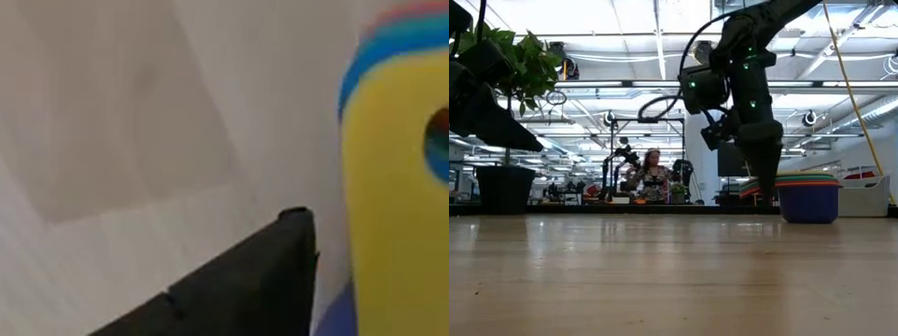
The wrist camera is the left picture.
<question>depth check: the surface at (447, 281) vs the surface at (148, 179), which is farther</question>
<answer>the surface at (148, 179)</answer>
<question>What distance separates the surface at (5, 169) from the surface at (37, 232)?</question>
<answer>0.017 meters</answer>
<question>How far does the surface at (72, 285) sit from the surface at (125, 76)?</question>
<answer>0.057 meters</answer>
